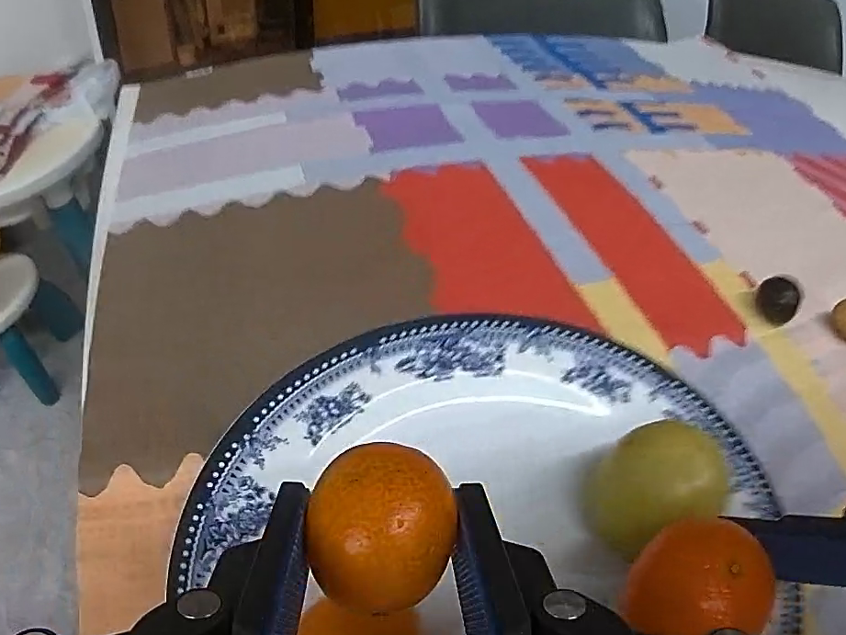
Query: Which is the closer of the two, the yellow-green fruit @ [664, 471] or the blue-and-white plate?
Result: the yellow-green fruit
Query: Looking at the small orange fruit @ [384, 513], how wide is it, in m?
Result: approximately 0.03 meters
Query: Next, the distance between the blue-and-white plate @ [512, 405] and the yellow-green fruit @ [664, 471]. Give it in m.
Result: approximately 0.07 meters
